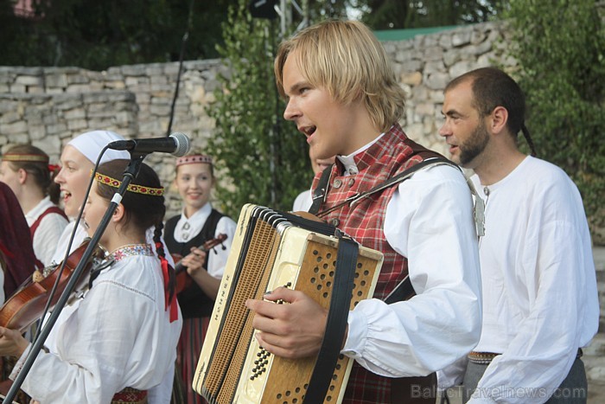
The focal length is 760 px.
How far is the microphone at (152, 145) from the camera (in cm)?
221.1
